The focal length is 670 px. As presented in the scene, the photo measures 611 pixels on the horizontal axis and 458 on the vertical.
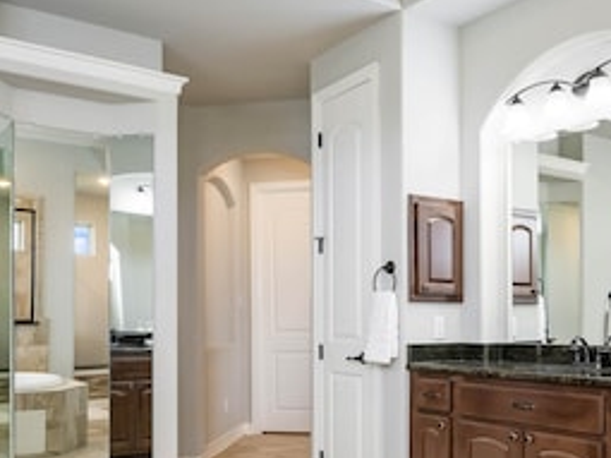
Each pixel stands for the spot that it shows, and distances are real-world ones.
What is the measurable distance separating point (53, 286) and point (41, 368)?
0.43 m

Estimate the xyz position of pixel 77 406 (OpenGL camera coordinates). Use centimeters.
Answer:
(-123, -96, -346)

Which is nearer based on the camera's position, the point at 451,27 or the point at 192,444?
the point at 451,27

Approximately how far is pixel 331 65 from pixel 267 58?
1.39 feet

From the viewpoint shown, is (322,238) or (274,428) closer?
(322,238)

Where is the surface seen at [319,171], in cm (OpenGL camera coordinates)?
(8, 33, -420)

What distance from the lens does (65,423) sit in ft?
11.2

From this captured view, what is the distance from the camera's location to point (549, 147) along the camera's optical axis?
3.65 meters

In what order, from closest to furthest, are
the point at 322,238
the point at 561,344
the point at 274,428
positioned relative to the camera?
1. the point at 561,344
2. the point at 322,238
3. the point at 274,428

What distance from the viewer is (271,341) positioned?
21.3ft

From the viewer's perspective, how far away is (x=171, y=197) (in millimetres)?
3717

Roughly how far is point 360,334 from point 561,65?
5.61ft

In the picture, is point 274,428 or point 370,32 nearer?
point 370,32

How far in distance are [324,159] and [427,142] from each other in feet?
2.26

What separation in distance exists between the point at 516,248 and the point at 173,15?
2.20 metres

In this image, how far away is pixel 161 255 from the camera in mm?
3639

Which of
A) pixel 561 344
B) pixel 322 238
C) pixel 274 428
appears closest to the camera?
pixel 561 344

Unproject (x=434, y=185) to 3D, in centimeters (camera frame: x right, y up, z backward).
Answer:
(69, 21, -376)

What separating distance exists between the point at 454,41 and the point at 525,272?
4.41 ft

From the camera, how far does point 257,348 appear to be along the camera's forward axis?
21.2 feet

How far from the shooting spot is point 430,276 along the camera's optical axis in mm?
3619

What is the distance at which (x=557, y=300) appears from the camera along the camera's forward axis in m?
3.53

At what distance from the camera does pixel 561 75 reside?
11.7 feet
